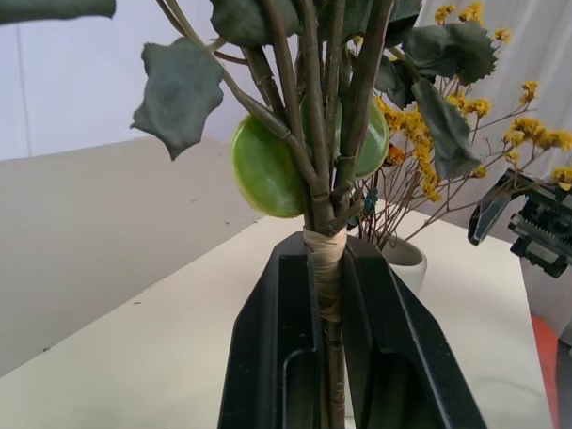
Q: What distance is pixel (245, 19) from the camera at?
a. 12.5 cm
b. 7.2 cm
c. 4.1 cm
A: b
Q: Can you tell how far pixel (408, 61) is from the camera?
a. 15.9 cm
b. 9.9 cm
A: b
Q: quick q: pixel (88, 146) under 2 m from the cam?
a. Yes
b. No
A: a
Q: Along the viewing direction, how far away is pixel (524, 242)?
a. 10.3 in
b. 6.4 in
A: a
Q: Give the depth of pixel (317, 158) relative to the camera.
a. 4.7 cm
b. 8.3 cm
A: b
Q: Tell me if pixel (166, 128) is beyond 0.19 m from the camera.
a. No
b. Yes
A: a
